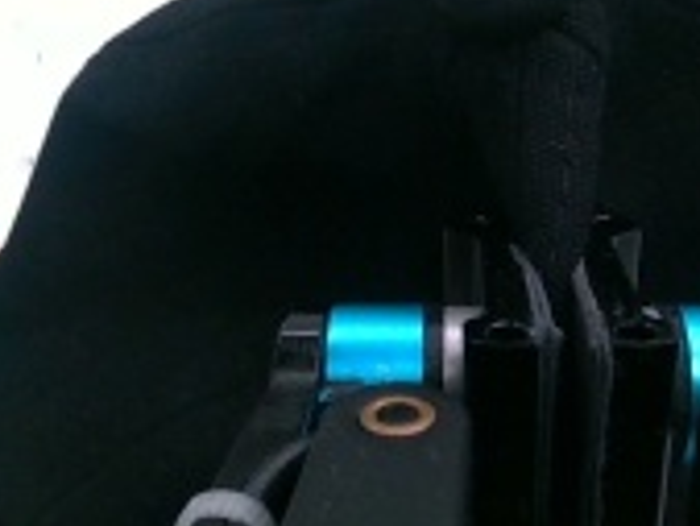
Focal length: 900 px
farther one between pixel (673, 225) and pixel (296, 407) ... pixel (673, 225)
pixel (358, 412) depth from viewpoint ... 74 millimetres
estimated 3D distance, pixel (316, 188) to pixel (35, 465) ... 62 millimetres
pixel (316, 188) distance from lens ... 125 millimetres
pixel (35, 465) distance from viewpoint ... 144 millimetres
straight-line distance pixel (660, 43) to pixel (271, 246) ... 61 millimetres
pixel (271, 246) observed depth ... 131 millimetres
